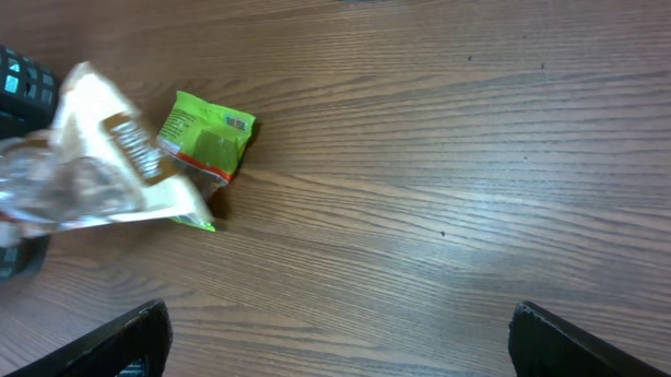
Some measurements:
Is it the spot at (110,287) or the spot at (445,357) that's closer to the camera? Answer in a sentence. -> That's the spot at (445,357).
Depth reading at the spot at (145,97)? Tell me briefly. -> 544 millimetres.
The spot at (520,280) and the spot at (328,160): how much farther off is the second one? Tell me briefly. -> About 92 millimetres further away.
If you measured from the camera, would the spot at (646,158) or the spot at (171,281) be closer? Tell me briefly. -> Closer: the spot at (646,158)
